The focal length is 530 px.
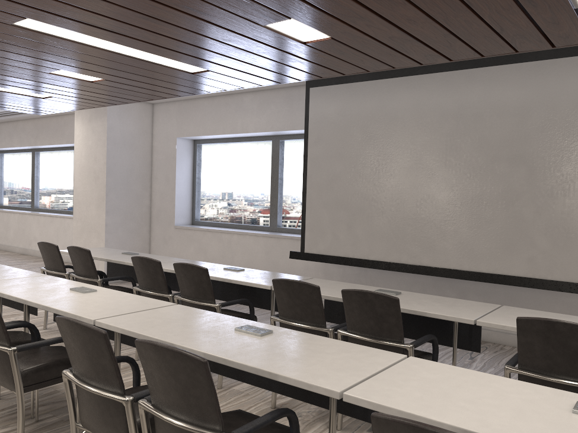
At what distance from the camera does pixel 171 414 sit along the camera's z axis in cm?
196

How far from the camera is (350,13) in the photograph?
283 centimetres

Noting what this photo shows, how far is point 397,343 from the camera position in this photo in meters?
3.03

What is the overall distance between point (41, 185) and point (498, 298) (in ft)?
33.2

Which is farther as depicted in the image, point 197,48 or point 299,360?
point 197,48

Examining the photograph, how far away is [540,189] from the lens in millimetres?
4647

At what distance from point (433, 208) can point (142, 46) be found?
10.3 ft

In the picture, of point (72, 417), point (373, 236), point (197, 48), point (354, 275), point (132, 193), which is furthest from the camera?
point (132, 193)

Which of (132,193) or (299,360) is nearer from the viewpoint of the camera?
(299,360)

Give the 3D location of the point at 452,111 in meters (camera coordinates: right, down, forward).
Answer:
(1.59, -1.02, 5.11)

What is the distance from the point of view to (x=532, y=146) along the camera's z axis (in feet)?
15.4

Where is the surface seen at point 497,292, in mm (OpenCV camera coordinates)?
(2169, 791, 5496)

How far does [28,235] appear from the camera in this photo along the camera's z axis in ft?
37.2

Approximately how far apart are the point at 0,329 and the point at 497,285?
4.60m

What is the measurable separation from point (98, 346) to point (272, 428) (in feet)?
2.62

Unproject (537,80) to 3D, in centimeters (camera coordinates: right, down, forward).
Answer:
(220, -120, 465)

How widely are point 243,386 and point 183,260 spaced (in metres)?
1.70

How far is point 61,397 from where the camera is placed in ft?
12.1

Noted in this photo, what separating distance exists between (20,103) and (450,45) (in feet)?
16.9

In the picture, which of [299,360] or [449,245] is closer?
[299,360]

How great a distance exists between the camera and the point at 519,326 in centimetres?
257

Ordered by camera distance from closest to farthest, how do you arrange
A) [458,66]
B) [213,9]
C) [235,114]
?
[213,9] < [458,66] < [235,114]

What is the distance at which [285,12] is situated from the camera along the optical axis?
2848mm
